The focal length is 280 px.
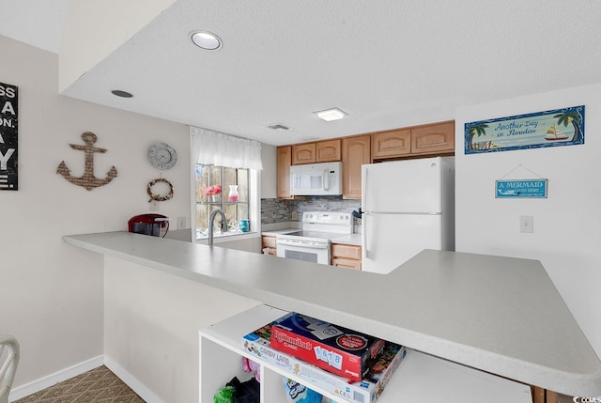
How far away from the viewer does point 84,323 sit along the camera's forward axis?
2217 millimetres

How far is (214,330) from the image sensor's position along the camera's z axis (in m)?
1.11

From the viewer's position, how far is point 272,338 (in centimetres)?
94

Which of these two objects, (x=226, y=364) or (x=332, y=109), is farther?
(x=332, y=109)

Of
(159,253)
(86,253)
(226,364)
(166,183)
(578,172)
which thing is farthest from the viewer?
(166,183)

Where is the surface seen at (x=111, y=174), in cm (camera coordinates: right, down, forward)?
(-153, -22, 229)

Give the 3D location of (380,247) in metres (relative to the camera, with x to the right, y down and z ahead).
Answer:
(0.73, 0.42, 2.58)

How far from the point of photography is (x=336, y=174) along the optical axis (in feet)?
11.2

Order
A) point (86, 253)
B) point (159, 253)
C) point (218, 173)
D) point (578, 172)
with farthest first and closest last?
point (218, 173)
point (86, 253)
point (578, 172)
point (159, 253)

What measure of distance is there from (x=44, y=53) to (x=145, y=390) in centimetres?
243

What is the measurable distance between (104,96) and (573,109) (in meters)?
3.27

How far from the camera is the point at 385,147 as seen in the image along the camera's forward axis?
3100 mm

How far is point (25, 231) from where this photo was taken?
6.30 ft

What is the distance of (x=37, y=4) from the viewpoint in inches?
72.6

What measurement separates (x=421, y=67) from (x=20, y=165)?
2.60 m

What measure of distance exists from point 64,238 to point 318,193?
249 centimetres

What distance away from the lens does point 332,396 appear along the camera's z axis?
77cm

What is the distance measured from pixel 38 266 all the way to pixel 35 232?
24cm

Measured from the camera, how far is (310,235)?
12.0 feet

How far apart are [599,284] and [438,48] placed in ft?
6.04

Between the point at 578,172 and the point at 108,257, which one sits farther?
the point at 108,257

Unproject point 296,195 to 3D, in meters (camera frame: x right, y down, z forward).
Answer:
(-0.06, -0.08, 3.90)
